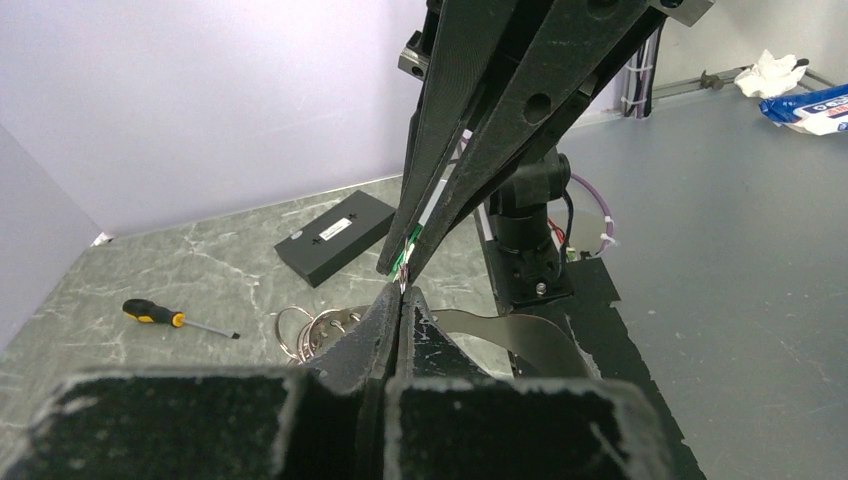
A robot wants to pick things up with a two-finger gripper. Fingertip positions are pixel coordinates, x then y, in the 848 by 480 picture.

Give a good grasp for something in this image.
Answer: [[147, 330], [168, 305]]

